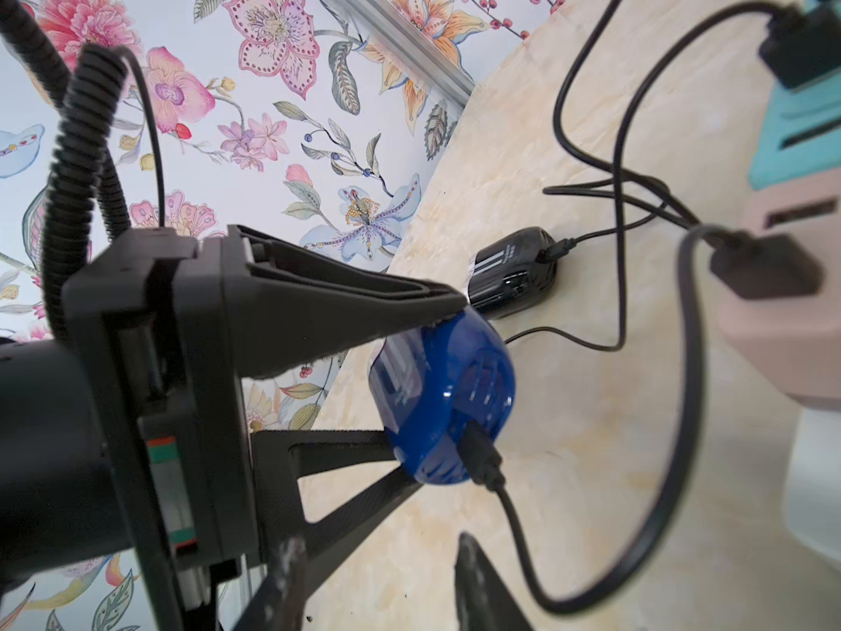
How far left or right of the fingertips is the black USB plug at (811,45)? Right by 10.7cm
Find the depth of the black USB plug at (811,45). 9.8cm
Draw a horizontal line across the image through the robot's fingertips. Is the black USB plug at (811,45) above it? Yes
